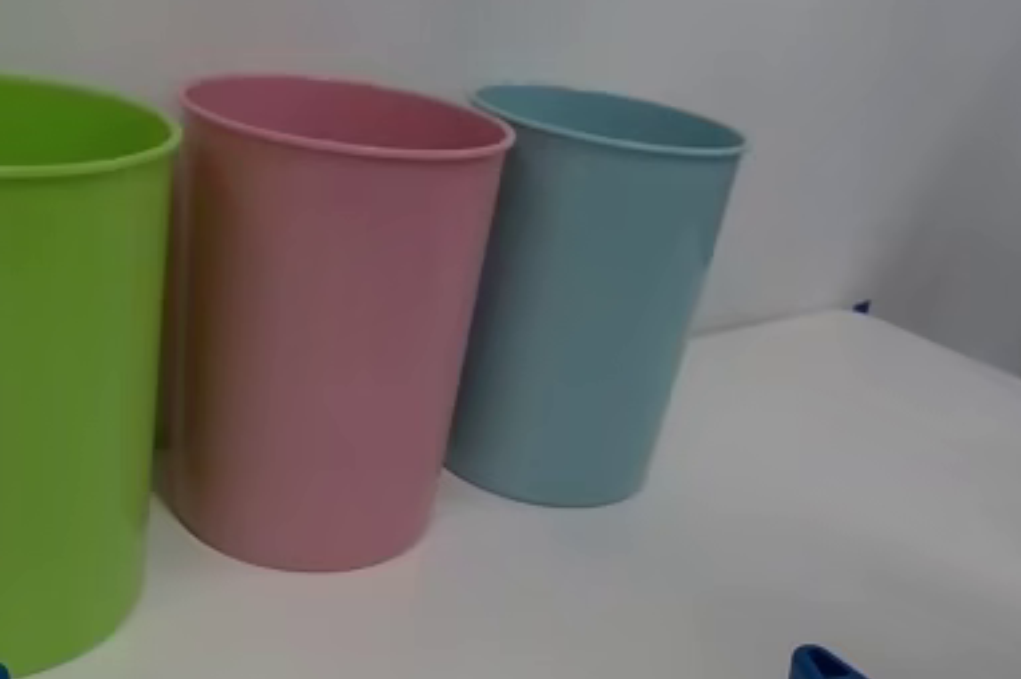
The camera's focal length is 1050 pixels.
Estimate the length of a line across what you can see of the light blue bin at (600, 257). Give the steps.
Physical span ≈ 26.5 cm
Opposite edges: (579, 504), (613, 93)
Span in pixels = √((613 - 579)² + (504 - 93)²) = 412 px
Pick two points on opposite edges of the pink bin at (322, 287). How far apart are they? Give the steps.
Physical span ≈ 26.4 cm
Opposite edges: (309, 567), (351, 83)
Span in pixels = √((351 - 309)² + (567 - 83)²) = 486 px
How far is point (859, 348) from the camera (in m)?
0.972
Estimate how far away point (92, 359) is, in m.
0.400
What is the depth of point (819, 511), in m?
0.670
